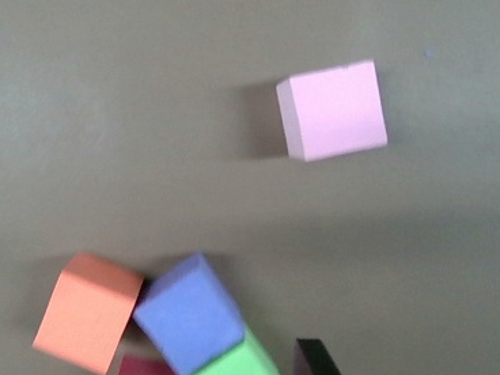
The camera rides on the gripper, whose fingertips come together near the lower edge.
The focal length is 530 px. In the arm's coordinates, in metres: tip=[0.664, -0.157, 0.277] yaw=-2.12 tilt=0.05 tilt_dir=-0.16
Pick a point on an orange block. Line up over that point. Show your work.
Orange block: pixel (88, 313)
Going straight down, the gripper lands at: (167, 225)
Error right in the image ≈ -0.057 m
Error up in the image ≈ -0.054 m
Image right, in the arm's axes = (cos(yaw), sin(yaw)) = (cos(-2.12), sin(-2.12)) = (-0.522, -0.853)
Image up, in the arm's axes = (-sin(yaw), cos(yaw)) = (0.853, -0.522)
Move = error right * image right + error up * image up = -0.057 * (-0.522, -0.853) + (-0.054) * (0.853, -0.522) = (-0.016, 0.077) m
New position = tip + move = (0.664, -0.157) + (-0.016, 0.077) = (0.648, -0.080) m
Distance to move = sqrt((-0.016)^2 + 0.077^2) = 0.079 m
Already lined up (within 0.02 m)? 0.079 >= 0.02, so no
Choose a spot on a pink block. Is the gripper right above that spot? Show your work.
Pink block: pixel (329, 106)
Going straight down, the gripper lands at: (167, 225)
Error right in the image ≈ 0.117 m
Error up in the image ≈ 0.092 m
Image right, in the arm's axes = (cos(yaw), sin(yaw)) = (cos(-2.12), sin(-2.12)) = (-0.522, -0.853)
Image up, in the arm's axes = (-sin(yaw), cos(yaw)) = (0.853, -0.522)
Move = error right * image right + error up * image up = 0.117 * (-0.522, -0.853) + 0.092 * (0.853, -0.522) = (0.017, -0.148) m
New position = tip + move = (0.664, -0.157) + (0.017, -0.148) = (0.681, -0.305) m
Distance to move = sqrt(0.017^2 + (-0.148)^2) = 0.149 m
Lined up (within 0.02 m)? 0.149 >= 0.02, so no
